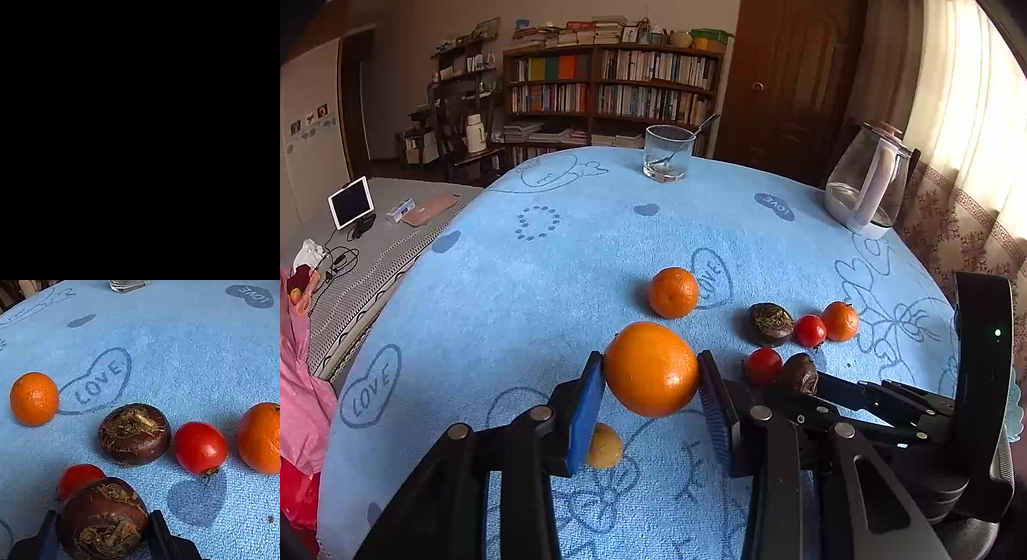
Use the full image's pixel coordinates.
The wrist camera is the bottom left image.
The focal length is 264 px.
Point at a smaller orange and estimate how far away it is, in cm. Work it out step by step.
Position in the image: (33, 397)
Opposite edges: (30, 372), (38, 426)
Apparent size = √((38 - 30)² + (426 - 372)²) = 55 px
True size ≈ 4.0 cm
Distance = focal length · true size / apparent size = 264 · 4.0 / 55 = 19.2 cm
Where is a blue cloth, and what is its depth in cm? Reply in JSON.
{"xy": [191, 351], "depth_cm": 19.9}
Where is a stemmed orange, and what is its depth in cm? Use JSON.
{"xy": [272, 437], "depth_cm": 10.7}
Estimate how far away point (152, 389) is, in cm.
18.6
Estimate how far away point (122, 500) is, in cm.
10.8
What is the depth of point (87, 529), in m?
0.105
